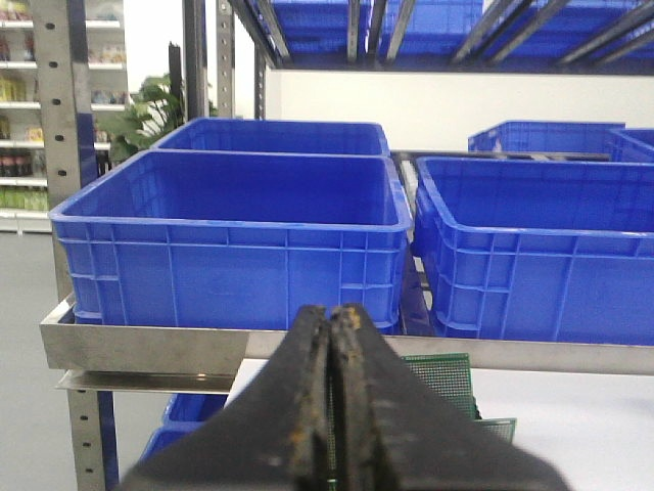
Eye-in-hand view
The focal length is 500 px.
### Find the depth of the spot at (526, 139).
The depth of the spot at (526, 139) is 1805 mm.

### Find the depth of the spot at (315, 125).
The depth of the spot at (315, 125) is 1154 mm.

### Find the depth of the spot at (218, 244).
The depth of the spot at (218, 244) is 584 mm.

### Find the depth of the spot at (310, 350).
The depth of the spot at (310, 350) is 99 mm.

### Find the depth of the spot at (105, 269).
The depth of the spot at (105, 269) is 602 mm.

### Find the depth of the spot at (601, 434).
The depth of the spot at (601, 434) is 500 mm.

